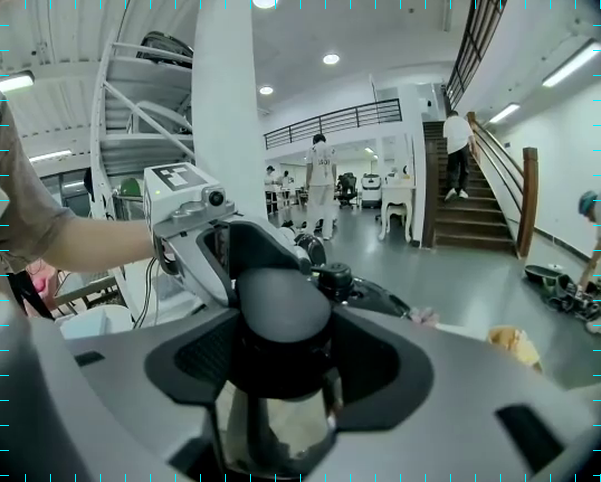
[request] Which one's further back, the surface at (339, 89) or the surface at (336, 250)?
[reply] The surface at (339, 89)
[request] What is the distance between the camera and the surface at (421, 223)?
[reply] ~1.89 m
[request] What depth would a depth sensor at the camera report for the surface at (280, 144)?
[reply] ~6.55 m
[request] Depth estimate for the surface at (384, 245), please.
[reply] ~2.22 m
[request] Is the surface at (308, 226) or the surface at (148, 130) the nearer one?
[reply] The surface at (148, 130)
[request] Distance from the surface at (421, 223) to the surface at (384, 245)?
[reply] ~0.57 m
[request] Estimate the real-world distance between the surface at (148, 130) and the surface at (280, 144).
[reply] ~7.03 m
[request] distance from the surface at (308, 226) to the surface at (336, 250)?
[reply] ~0.63 m
